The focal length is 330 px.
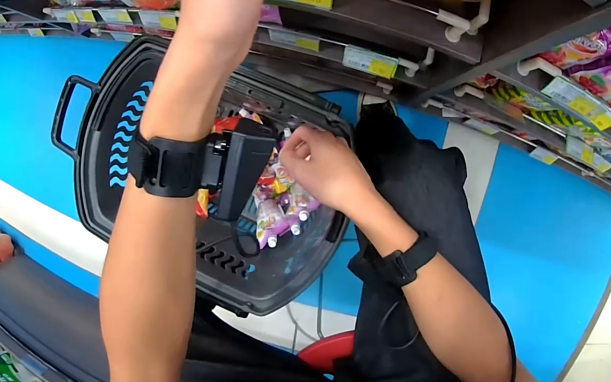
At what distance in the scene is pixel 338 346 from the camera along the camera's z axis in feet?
1.595

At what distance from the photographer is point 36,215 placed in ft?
2.779

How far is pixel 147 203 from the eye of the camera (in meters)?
0.191

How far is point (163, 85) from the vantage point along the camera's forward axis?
6.53 inches

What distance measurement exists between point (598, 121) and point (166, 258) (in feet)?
1.636

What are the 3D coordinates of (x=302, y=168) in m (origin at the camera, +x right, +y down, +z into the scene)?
(-0.003, -0.023, 0.337)

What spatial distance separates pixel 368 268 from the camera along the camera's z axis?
34.9 centimetres

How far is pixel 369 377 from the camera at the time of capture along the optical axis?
1.267 ft

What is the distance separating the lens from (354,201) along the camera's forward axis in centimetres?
31.4

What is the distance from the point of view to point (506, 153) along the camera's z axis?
770 mm

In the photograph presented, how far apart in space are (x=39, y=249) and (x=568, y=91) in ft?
4.724

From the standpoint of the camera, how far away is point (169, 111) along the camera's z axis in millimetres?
169

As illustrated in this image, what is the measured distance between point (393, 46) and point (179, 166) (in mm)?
383

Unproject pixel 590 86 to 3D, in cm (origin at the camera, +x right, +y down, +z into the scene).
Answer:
(33.2, -11.7, 25.7)

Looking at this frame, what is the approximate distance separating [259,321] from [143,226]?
80.4 cm

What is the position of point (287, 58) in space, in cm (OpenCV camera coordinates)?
(-4.0, -29.8, 69.6)
